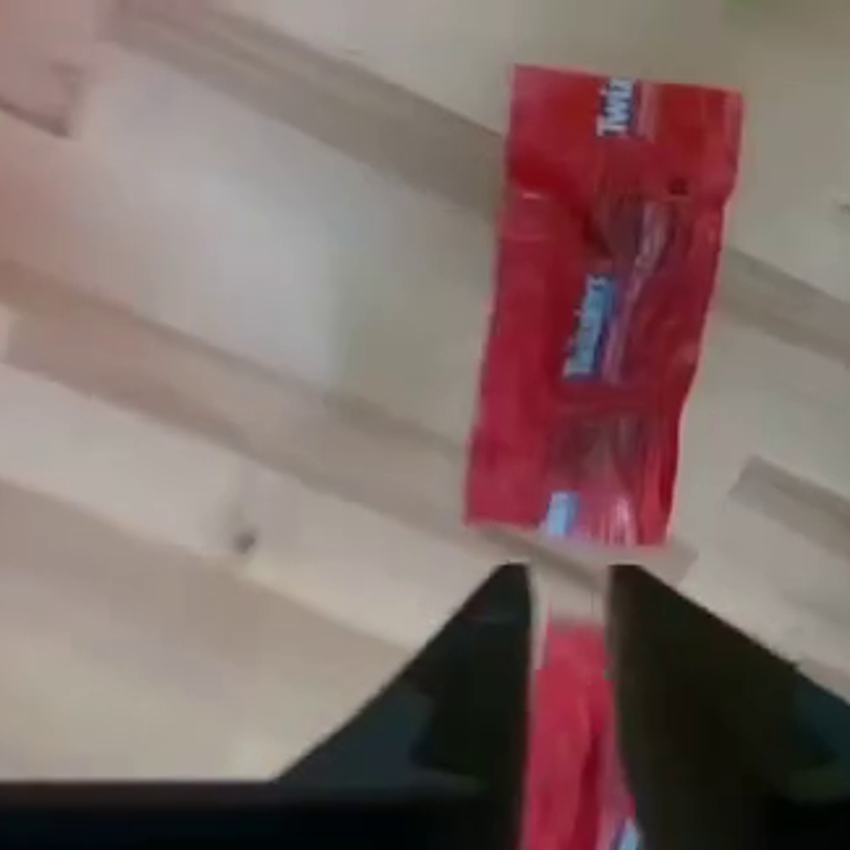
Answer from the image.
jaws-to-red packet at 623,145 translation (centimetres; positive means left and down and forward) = [-1, -6, +10]
